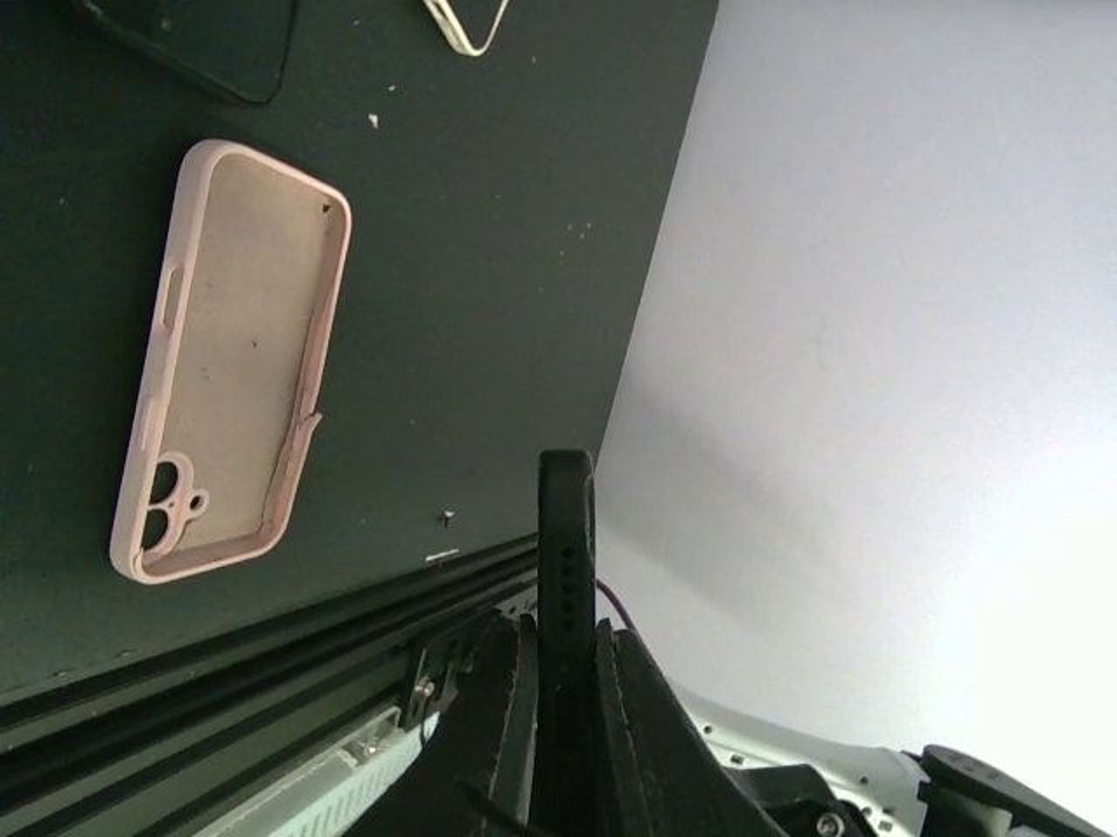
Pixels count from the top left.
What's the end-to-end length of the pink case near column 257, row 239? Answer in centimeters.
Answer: The longest measurement of the pink case near column 257, row 239 is around 15.3 centimeters.
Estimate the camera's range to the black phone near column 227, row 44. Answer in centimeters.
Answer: The estimated depth of the black phone near column 227, row 44 from the camera is 20.5 centimeters.
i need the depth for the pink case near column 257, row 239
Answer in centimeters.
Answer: The estimated depth of the pink case near column 257, row 239 from the camera is 24.5 centimeters.
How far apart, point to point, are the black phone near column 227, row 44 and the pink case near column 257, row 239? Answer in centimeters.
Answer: The straight-line distance between the black phone near column 227, row 44 and the pink case near column 257, row 239 is 6.4 centimeters.
